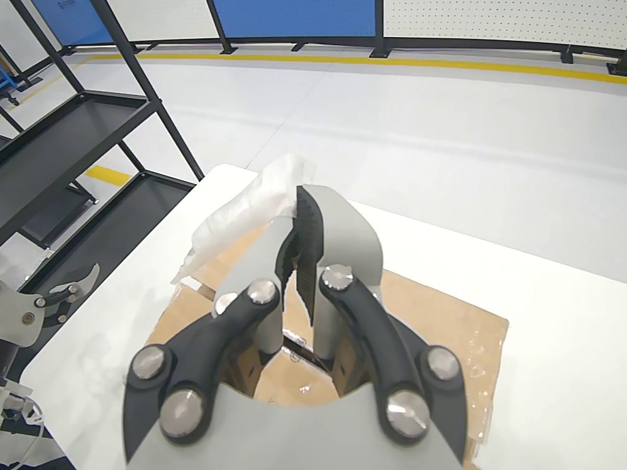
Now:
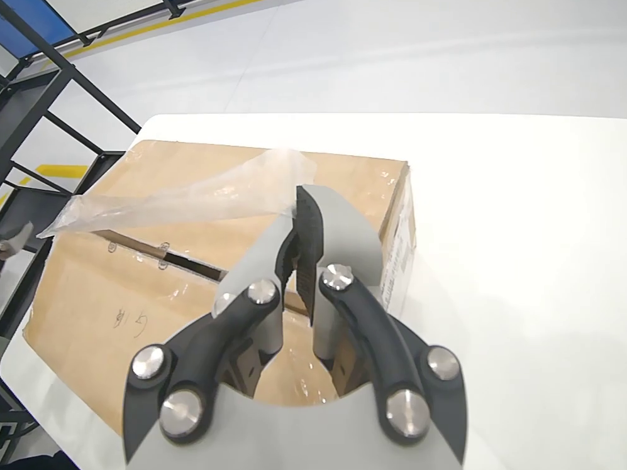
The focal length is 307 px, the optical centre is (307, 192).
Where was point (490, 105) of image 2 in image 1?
[507, 217]
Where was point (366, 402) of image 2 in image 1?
on the gripper
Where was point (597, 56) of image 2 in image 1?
[608, 195]
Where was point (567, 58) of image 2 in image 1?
[581, 190]
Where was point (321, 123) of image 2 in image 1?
[387, 225]
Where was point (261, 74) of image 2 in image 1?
[298, 130]
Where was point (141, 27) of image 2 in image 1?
[190, 53]
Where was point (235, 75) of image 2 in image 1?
[273, 124]
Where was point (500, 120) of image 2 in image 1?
[550, 270]
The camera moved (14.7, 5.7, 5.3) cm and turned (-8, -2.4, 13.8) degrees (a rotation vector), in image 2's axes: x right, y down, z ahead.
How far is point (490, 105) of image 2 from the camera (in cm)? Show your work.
Match in image 1: (507, 217)
Lens distortion: too large to triangulate
Depth ≈ 104.6 cm
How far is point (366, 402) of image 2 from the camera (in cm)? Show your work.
Match in image 1: it moves with the camera, so can't triangulate
Depth ≈ 6.0 cm
